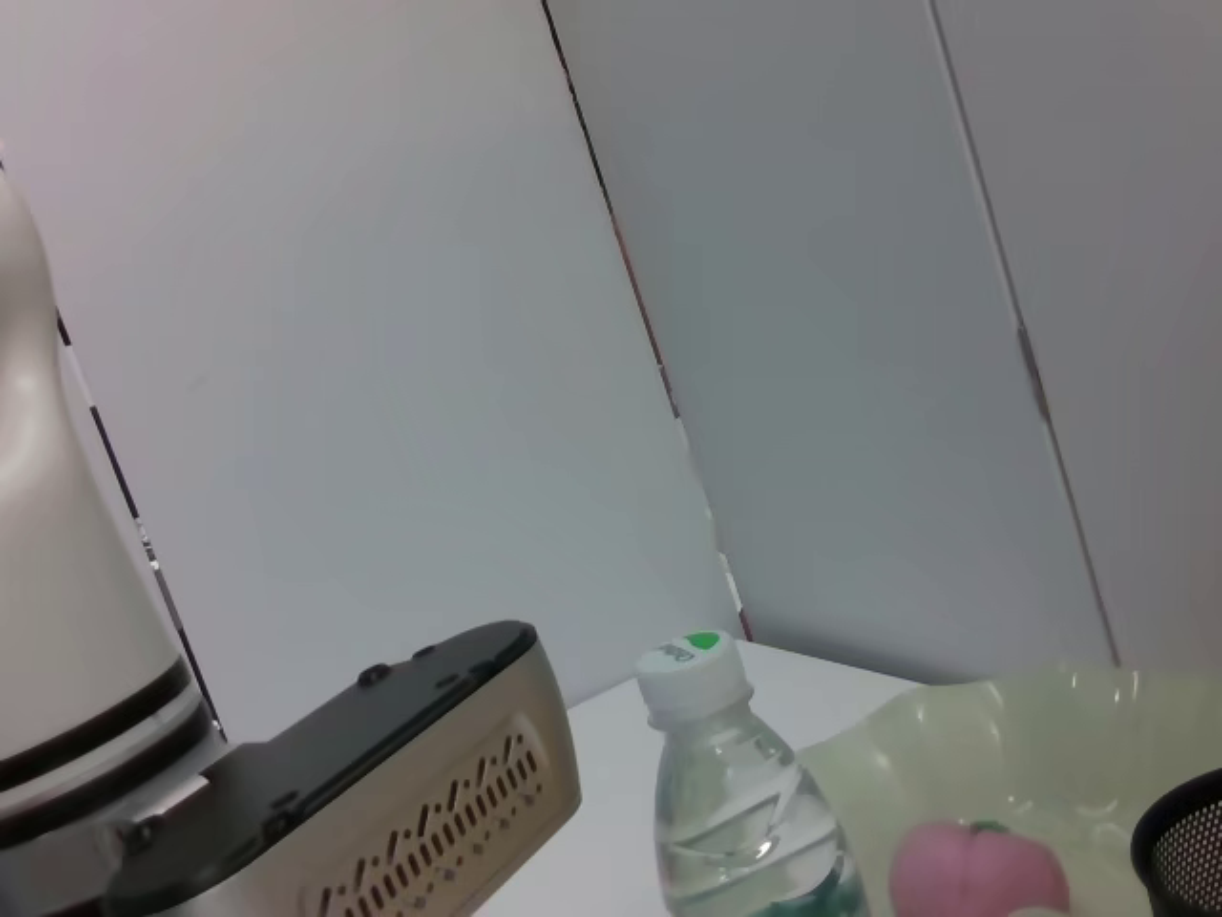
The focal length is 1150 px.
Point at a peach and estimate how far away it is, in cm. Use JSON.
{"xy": [974, 870], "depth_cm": 43.2}
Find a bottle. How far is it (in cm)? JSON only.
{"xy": [736, 805], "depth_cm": 34.5}
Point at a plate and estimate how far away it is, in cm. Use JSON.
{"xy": [1089, 734], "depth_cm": 53.6}
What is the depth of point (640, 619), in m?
0.932
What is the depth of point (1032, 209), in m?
0.537
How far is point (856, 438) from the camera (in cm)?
72.4
